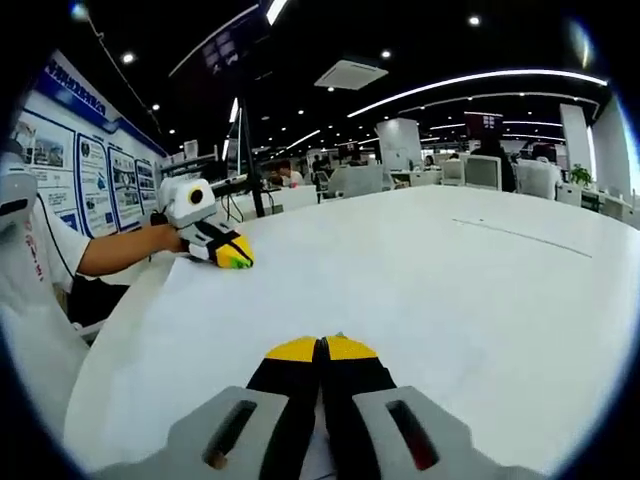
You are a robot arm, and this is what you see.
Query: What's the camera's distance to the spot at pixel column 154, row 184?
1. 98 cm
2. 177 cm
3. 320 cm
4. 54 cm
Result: 3.
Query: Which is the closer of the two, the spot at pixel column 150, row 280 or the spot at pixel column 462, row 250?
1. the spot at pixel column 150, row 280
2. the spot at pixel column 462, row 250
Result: 2.
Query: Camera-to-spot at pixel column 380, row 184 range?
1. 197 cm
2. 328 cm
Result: 1.
